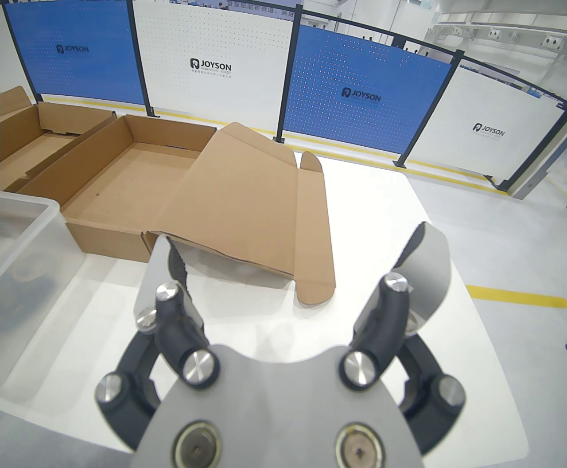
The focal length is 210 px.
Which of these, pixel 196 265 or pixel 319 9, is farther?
pixel 319 9

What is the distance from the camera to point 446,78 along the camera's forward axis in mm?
1825

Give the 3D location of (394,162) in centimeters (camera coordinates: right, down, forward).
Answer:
(128.3, -70.3, 243.5)

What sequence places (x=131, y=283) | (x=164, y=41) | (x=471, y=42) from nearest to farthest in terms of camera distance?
(x=131, y=283)
(x=164, y=41)
(x=471, y=42)

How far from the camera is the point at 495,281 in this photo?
1.329 meters

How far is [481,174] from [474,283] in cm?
199.8

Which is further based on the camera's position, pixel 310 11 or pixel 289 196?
pixel 310 11

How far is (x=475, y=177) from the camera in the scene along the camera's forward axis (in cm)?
245.9

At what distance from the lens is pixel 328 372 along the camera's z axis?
57 mm

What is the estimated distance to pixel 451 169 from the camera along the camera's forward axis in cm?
245.0

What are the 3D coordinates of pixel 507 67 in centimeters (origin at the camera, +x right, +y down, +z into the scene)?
(239.2, -167.1, 201.9)

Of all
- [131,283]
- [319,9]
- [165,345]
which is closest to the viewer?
[165,345]

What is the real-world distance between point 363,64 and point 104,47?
2.507 metres

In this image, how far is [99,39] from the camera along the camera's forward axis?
184.1cm

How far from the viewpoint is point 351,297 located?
308 millimetres

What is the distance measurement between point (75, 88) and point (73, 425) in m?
3.426

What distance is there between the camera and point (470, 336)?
0.290 meters

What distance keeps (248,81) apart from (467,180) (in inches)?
104.05

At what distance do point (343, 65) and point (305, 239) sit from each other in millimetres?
2167

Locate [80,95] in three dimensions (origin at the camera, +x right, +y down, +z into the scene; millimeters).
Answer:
(-2353, -1472, 2240)

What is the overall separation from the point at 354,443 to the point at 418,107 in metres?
2.668

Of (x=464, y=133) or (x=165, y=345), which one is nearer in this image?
(x=165, y=345)

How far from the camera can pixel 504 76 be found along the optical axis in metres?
1.843
